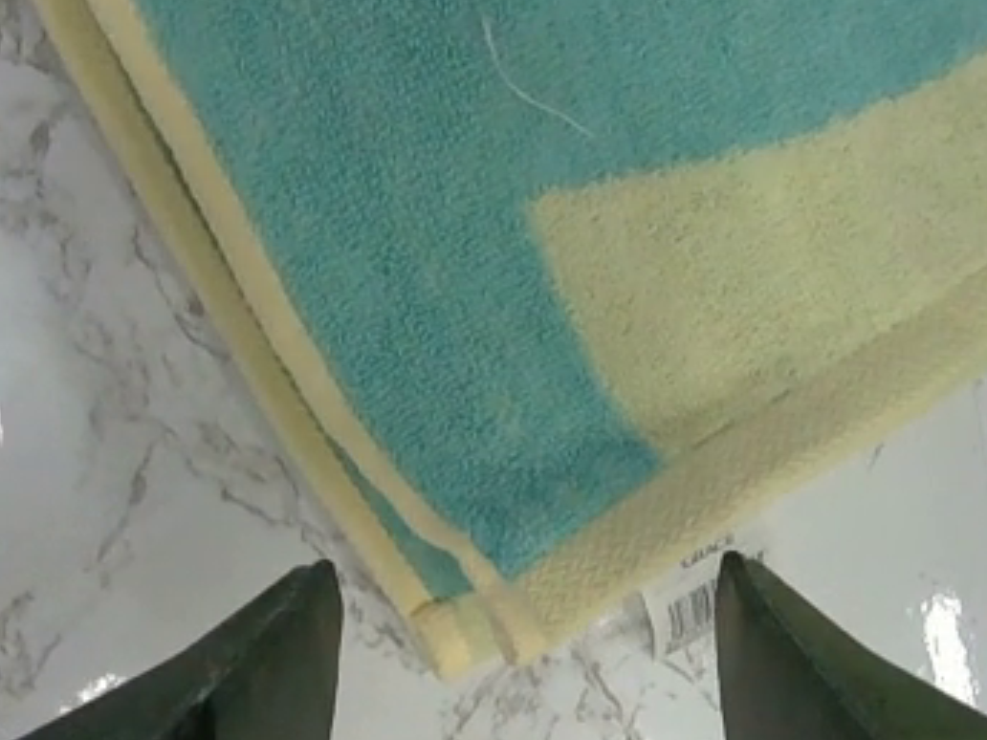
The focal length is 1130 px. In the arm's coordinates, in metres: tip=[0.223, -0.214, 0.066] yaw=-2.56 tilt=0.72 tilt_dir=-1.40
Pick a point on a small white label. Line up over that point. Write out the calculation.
Small white label: at (690, 609)
Going straight down, the gripper lands at: (433, 501)
Error right in the picture ≈ 0.056 m
Error up in the picture ≈ -0.031 m
Picture right, in the arm's axes = (cos(yaw), sin(yaw)) = (cos(-2.56), sin(-2.56)) = (-0.836, -0.549)
Picture up, in the arm's axes = (-sin(yaw), cos(yaw)) = (0.549, -0.836)
Move = error right × picture right + error up × picture up = 0.056 × (-0.836, -0.549) + (-0.031) × (0.549, -0.836) = (-0.064, -0.005) m
Goal = tip + move = (0.223, -0.214) + (-0.064, -0.005) = (0.159, -0.219) m
Distance to move = √((-0.064)² + (-0.005)²) = 0.064 m
Lined up already (within 0.02 m)? 0.064 ≥ 0.02, so no
